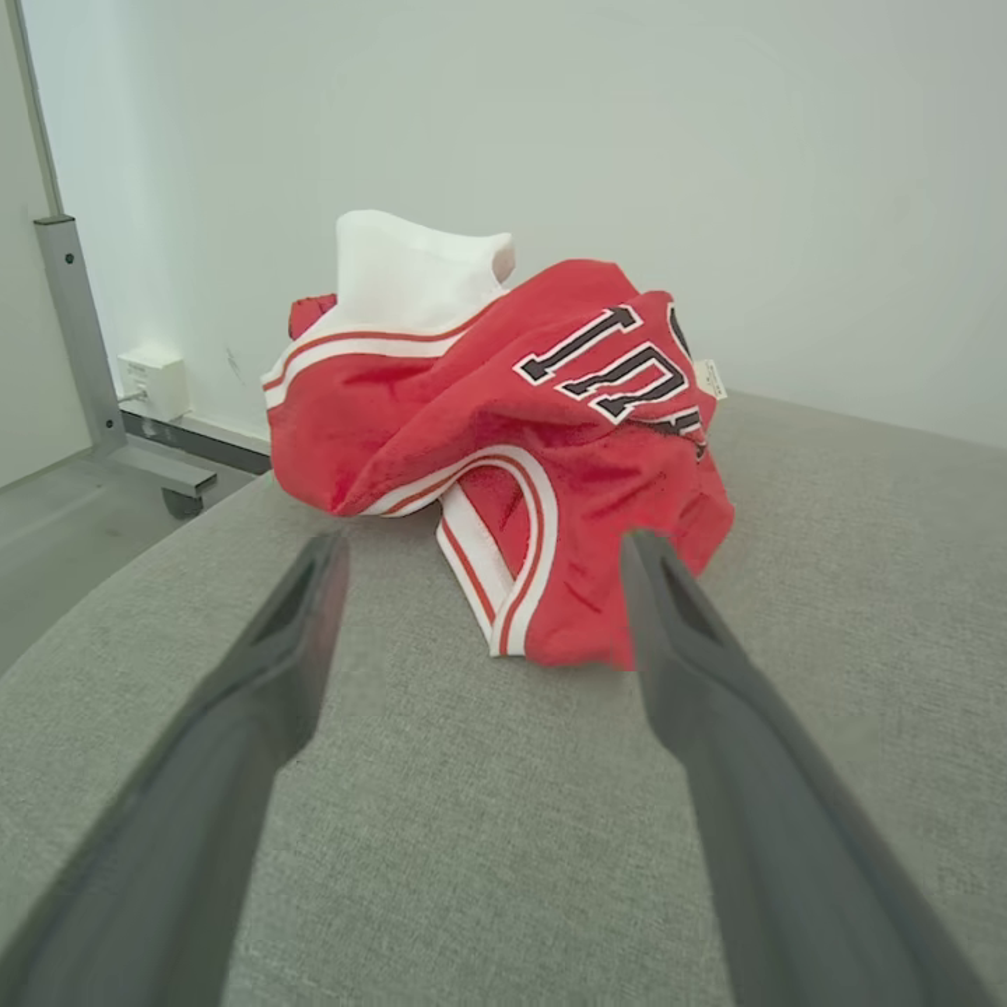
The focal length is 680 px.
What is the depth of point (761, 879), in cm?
6.3
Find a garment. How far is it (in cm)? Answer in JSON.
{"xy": [504, 434], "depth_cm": 28.3}
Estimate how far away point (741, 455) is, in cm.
40.8
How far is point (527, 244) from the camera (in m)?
0.728
